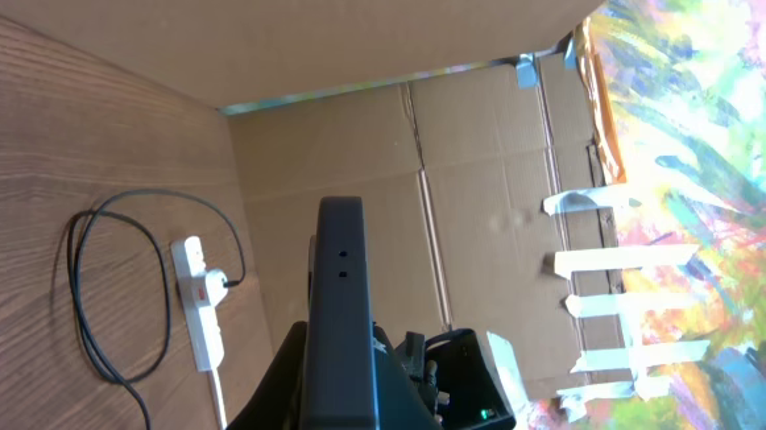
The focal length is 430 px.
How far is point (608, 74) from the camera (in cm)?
96.9
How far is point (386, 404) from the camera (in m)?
0.061
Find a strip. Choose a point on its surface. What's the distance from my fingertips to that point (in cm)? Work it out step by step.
Where the fingertips would meet: pixel (340, 345), depth ≈ 9.5 cm
Strip: pixel (636, 256), depth ≈ 98.3 cm
Ahead = object depth − fingertip depth = 98.3 − 9.5 = 88.8 cm
Right of the fingertips ≈ 67.4 cm
Down from the fingertips ≈ 11.2 cm
Total distance = √(ahead² + right² + down²) = √(88.8² + 67.4² + 11.2²) = 112.0 cm
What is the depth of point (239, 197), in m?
1.009
